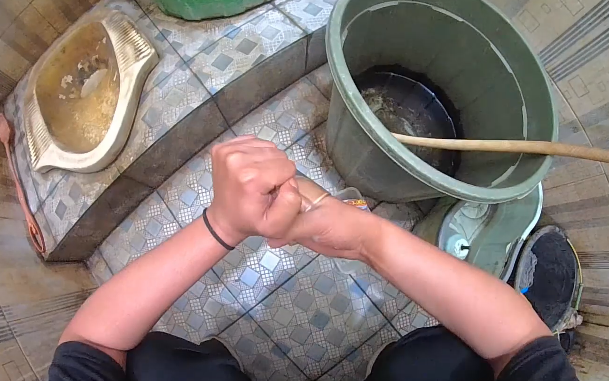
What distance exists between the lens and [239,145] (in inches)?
10.20

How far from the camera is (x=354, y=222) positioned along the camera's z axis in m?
0.29

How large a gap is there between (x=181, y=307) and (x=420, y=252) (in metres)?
0.61

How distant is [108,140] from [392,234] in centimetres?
54.5

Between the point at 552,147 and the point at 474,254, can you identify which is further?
the point at 474,254

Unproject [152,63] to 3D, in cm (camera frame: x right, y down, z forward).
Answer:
(-33.3, -28.5, 52.8)

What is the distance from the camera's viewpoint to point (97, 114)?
581 millimetres

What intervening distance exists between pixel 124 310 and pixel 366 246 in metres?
0.26

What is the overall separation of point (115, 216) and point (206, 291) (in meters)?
0.30

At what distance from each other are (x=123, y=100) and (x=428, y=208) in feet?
2.51

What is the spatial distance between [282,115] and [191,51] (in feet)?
0.94

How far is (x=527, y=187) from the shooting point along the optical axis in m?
0.32

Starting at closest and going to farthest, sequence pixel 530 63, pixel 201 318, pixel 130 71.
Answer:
1. pixel 530 63
2. pixel 130 71
3. pixel 201 318

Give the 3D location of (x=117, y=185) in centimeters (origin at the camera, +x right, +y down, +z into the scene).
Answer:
(-40.7, -1.8, 53.6)

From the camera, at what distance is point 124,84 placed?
0.50 m

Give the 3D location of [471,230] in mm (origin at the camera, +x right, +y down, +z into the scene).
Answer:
(448, 100, 678)

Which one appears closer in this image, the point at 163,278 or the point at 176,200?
the point at 163,278

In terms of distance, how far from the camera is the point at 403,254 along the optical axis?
0.931ft

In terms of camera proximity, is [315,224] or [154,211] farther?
[154,211]

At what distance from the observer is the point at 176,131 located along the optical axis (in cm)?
56.4

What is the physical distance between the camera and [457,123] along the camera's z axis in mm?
648

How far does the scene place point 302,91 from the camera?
74.0 centimetres

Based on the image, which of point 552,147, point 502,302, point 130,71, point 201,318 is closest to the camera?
point 502,302
